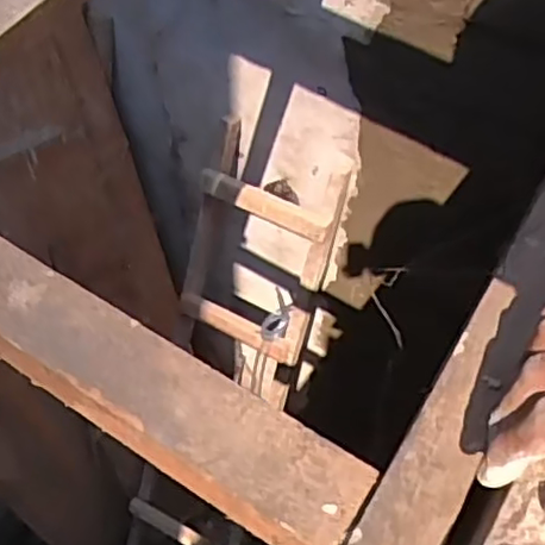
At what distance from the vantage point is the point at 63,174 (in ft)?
5.952

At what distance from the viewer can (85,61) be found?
1799 mm

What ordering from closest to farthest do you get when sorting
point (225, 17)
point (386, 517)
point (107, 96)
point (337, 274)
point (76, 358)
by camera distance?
point (386, 517) < point (76, 358) < point (225, 17) < point (107, 96) < point (337, 274)

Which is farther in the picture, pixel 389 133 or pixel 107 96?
pixel 107 96

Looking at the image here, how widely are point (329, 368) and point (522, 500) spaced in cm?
223.5

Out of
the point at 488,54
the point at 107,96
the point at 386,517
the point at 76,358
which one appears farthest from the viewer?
the point at 107,96

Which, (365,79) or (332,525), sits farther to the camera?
(365,79)

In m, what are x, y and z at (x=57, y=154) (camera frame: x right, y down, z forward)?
(-0.529, -0.292, 1.769)

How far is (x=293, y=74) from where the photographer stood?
1.598 m

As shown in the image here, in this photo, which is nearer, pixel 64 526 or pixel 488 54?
pixel 488 54

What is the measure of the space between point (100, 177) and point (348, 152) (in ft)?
2.236

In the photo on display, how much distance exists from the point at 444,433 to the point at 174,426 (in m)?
0.143

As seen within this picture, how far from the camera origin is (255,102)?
1.744 metres

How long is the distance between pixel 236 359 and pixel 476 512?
2.494 metres

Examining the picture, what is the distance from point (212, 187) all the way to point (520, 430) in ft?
5.232

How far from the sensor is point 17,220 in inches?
66.95

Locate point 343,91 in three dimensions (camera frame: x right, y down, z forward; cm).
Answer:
(15.0, -38.7, 156.4)

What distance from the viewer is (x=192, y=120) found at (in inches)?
78.78

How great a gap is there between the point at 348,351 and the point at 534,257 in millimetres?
1983

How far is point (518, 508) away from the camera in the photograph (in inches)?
12.76

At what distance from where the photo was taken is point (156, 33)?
1726 mm

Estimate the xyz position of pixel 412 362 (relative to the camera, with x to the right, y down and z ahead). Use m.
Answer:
(0.429, 0.275, 2.340)

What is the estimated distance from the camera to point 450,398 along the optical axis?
410 millimetres
